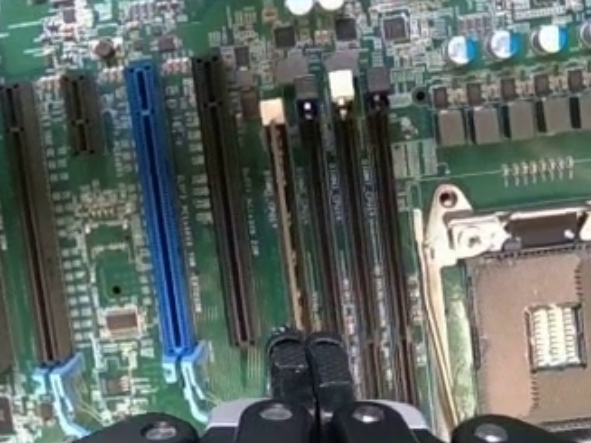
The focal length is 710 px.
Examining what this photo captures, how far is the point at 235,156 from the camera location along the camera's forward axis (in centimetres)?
22.0

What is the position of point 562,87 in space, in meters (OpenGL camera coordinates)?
(0.081, 0.041, -0.218)

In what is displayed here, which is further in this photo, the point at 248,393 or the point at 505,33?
the point at 248,393

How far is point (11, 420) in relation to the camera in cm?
23.6

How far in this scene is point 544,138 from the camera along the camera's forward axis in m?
0.22

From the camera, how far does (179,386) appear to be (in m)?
0.23

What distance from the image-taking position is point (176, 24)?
0.21 m

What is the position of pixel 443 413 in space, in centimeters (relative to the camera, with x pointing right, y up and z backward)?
(4.6, -6.0, -23.4)

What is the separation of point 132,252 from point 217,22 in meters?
0.08

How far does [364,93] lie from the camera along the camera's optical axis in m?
0.21

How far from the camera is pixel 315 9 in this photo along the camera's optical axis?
214 mm

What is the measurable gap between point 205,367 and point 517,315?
10.0 centimetres

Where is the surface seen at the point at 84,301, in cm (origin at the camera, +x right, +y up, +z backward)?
(-6.9, -2.6, -23.0)

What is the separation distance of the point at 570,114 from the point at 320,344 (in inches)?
4.62

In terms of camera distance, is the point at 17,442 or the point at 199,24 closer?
the point at 199,24

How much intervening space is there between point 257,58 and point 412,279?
0.08m

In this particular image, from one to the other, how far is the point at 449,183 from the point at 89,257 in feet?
0.38

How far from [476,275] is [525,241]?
0.02 meters

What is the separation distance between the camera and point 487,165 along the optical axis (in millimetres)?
223

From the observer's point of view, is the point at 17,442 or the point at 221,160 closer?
the point at 221,160

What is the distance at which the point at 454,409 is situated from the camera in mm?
233
